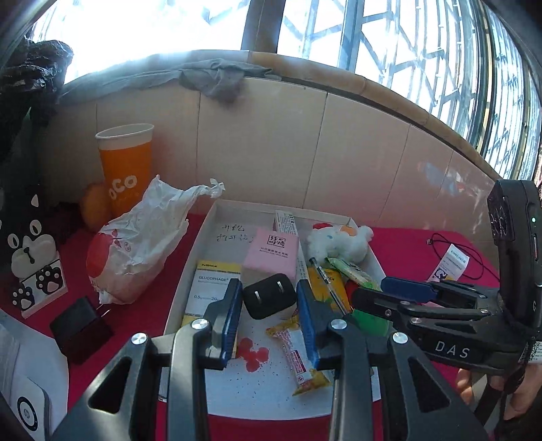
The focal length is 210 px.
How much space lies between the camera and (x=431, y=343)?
70 mm

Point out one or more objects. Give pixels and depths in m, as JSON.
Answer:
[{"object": "black plug adapter", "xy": [269, 295], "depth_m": 0.113}]

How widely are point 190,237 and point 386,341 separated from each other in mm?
307

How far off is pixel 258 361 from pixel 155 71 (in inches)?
16.39

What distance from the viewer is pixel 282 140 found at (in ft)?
1.038

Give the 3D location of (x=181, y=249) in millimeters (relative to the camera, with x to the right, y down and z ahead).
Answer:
(-131, 30, 293)

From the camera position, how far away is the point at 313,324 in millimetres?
79

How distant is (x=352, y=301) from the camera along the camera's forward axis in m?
0.151

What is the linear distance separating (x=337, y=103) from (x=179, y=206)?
29.3cm

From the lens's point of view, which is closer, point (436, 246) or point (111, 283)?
point (111, 283)

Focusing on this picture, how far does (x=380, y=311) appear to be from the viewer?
127 mm

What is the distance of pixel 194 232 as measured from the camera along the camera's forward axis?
1.083 ft

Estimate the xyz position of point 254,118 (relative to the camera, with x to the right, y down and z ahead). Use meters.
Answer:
(-0.021, -0.171, 0.290)

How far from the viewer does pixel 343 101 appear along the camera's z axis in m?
0.285

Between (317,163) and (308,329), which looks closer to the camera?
(308,329)

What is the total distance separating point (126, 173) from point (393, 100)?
19.52 inches

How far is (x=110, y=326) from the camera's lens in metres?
0.164

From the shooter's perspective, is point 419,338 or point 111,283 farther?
point 111,283
